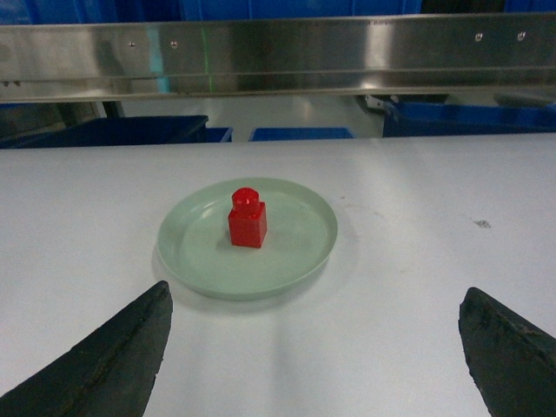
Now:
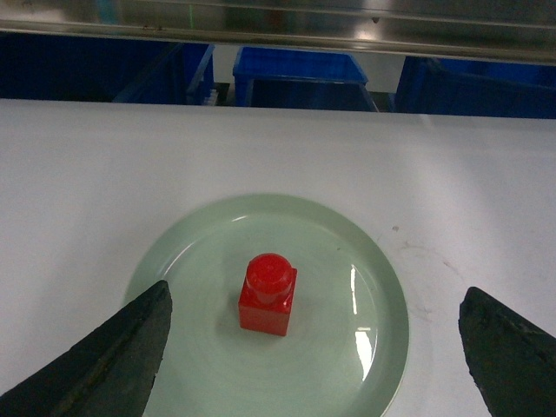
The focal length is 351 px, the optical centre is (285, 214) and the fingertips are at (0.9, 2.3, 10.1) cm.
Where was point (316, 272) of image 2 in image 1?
[284, 219]
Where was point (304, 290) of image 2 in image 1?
[275, 227]
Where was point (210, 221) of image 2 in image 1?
[216, 194]
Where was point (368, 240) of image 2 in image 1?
[318, 197]
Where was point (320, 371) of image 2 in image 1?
[279, 262]
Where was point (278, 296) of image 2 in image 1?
[251, 210]
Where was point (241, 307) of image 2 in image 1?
[229, 220]
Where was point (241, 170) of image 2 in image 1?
[240, 173]
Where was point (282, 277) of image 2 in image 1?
[253, 198]
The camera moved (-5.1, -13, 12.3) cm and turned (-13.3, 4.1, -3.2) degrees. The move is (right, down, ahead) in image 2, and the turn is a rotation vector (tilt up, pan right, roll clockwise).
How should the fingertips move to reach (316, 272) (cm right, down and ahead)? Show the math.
Match in image 1: (284, 219)
Lens distortion: small
Without the rotation = (284, 219) rotated by (13.3, -4.1, 3.2) degrees = (260, 135)
Disparity in y = 135 - 272 = -137 px
Pixels from centre = 135 - 214 = -79 px
Depth = (focal length * move down - pixels from centre * move ahead) / disparity = (351 * (-13) - (-79) * 12.3) / (-137) = (-4563 - (-971.7)) / (-137) = -3591.3 / (-137) = 26.2 cm
Right of the camera = (x - centre x) * depth / focal length = (316 - 285) * 26.2 / 351 = 2.3 cm
Down from the camera = (y - centre y) * depth / focal length = (272 - 214) * 26.2 / 351 = 4.3 cm
From the fingertips = (right, down, depth) - fingertips = (2.3, 4.3, 26.2) - (0.9, 2.3, 10.1) = (1.4, 2.0, 16.1) cm
Would closing now pinch that exact spot? no
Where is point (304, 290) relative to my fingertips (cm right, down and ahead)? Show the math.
Match in image 1: (275, 227)
Lens distortion: small
Without the rotation = (275, 227) rotated by (13.3, -4.1, 3.2) degrees = (251, 143)
Disparity in y = 143 - 290 = -147 px
Pixels from centre = 143 - 214 = -71 px
Depth = (focal length * move down - pixels from centre * move ahead) / disparity = (351 * (-13) - (-71) * 12.3) / (-147) = (-4563 - (-873.3)) / (-147) = -3689.7 / (-147) = 25.1 cm
Right of the camera = (x - centre x) * depth / focal length = (304 - 285) * 25.1 / 351 = 1.4 cm
Down from the camera = (y - centre y) * depth / focal length = (290 - 214) * 25.1 / 351 = 5.4 cm
From the fingertips = (right, down, depth) - fingertips = (1.4, 5.4, 25.1) - (0.9, 2.3, 10.1) = (0.5, 3.1, 15.0) cm
Would closing now pinch that exact spot? no
